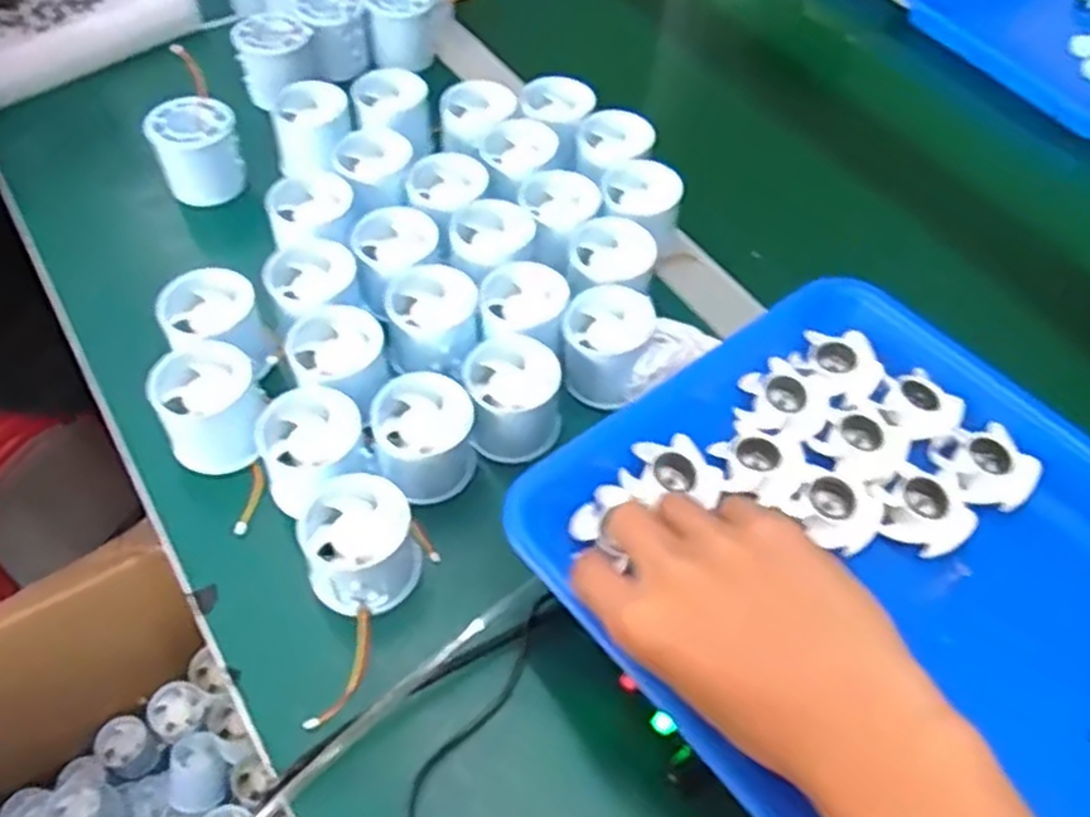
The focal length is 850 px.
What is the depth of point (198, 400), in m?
0.441
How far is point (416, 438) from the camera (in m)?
0.436
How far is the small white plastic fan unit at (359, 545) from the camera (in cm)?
42.4
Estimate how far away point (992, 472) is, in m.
0.401
